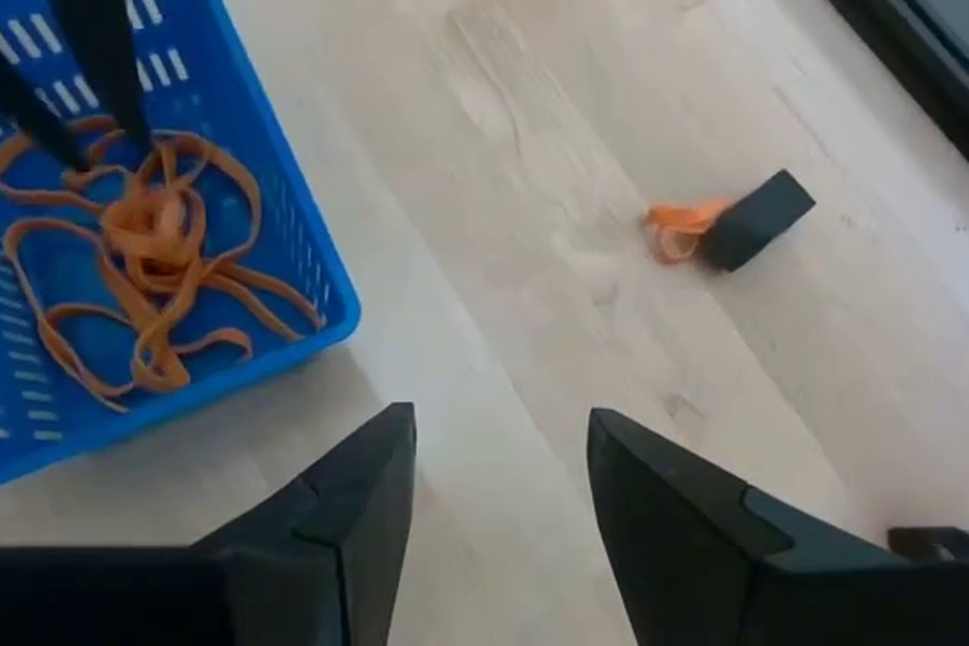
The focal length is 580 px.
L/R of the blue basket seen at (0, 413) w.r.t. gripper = Left
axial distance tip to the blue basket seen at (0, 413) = 5 centimeters
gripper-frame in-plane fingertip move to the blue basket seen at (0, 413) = Left: 14 centimeters; down: 3 centimeters
